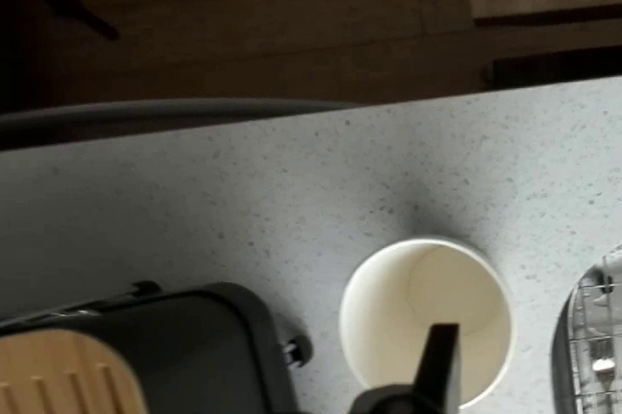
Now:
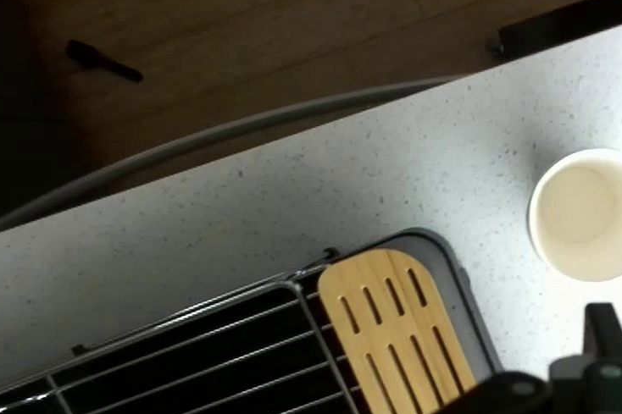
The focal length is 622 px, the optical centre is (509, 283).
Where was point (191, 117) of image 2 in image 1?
[162, 87]
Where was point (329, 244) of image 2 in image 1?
[147, 275]
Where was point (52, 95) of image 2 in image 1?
[19, 36]
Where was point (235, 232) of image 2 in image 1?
[38, 239]
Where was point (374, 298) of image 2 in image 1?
[51, 396]
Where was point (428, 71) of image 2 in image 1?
[418, 88]
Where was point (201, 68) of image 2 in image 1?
[182, 39]
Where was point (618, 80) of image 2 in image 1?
[531, 149]
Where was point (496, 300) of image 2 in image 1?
[340, 382]
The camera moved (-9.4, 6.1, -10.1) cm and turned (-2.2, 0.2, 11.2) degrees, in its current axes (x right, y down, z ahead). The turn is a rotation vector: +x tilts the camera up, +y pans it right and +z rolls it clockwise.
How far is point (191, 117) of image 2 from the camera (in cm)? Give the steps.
Match in image 1: (162, 87)
Lens distortion: small
With the camera's turn undone = (162, 87) rotated by (2.2, -0.2, -11.2) degrees = (121, 133)
Parallax in x = 121 - 191 = -70 px
Pixels from centre = 121 - 509 = -388 px
Depth = (focal length * move right - pixels from centre * move ahead) / parallax = (622 * (-9.4) - (-388) * (-10.1)) / (-70) = (-5846.8 - 3918.8) / (-70) = -9765.6 / (-70) = 139.5 cm
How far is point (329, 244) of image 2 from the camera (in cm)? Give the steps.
Match in image 1: (147, 275)
Lens distortion: small
With the camera's turn undone = (147, 275) rotated by (2.2, -0.2, -11.2) degrees = (147, 322)
Parallax in x = 147 - 329 = -182 px
Pixels from centre = 147 - 509 = -362 px
Depth = (focal length * move right - pixels from centre * move ahead) / parallax = (622 * (-9.4) - (-362) * (-10.1)) / (-182) = (-5846.8 - 3656.2) / (-182) = -9503 / (-182) = 52.2 cm
